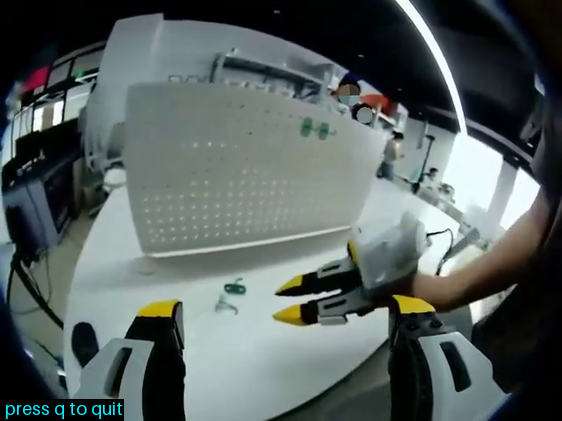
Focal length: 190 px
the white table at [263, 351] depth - 247 mm
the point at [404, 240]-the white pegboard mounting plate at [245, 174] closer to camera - The point at [404, 240]
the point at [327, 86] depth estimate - 2220 mm
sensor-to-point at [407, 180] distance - 2038 mm
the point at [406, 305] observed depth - 80 mm
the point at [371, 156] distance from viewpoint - 543 mm
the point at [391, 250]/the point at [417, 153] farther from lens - The point at [417, 153]
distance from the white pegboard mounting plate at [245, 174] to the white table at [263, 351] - 338 mm
